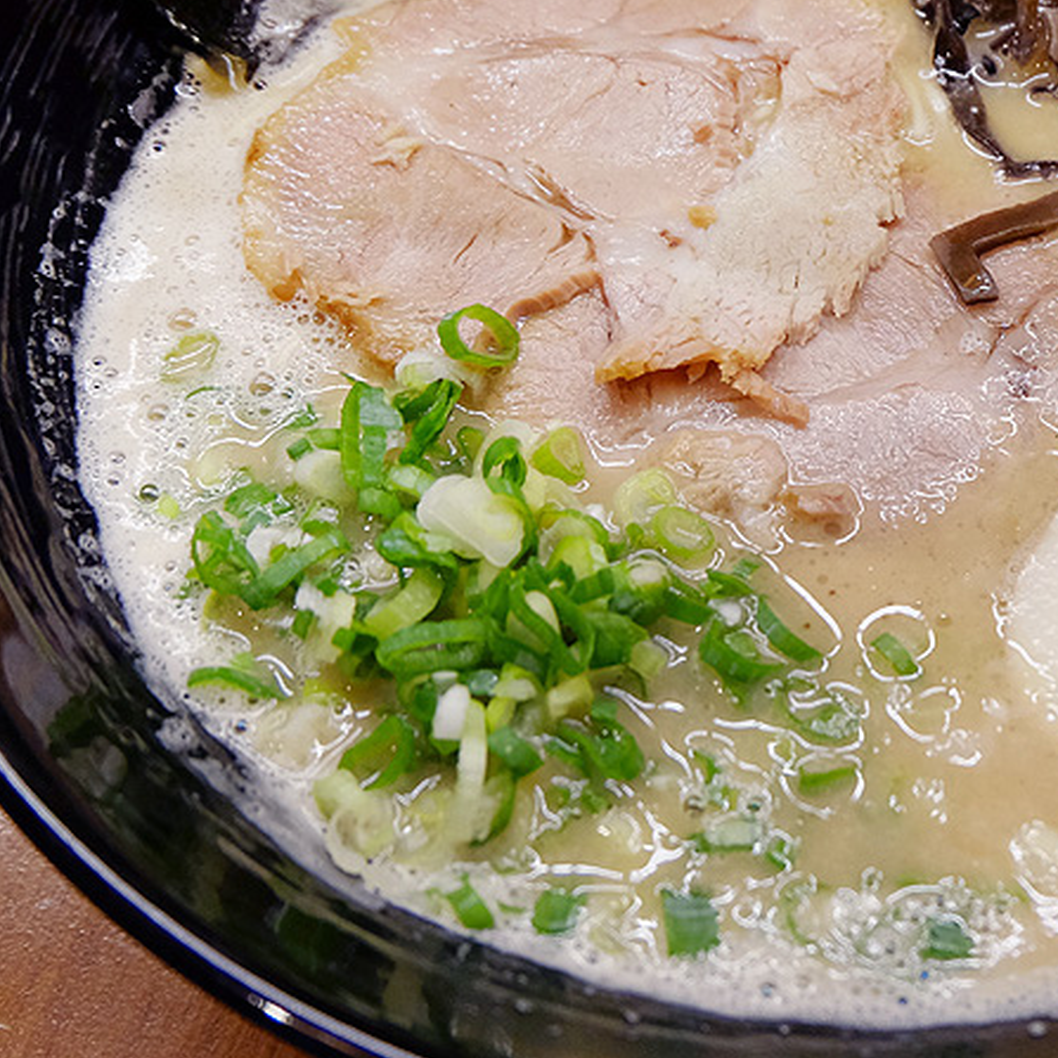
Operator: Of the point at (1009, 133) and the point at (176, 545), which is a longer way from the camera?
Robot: the point at (1009, 133)
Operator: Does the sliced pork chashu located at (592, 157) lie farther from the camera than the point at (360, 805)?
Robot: yes
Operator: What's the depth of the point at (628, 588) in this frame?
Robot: about 0.232 metres
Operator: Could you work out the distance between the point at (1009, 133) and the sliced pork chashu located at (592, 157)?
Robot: about 0.059 metres
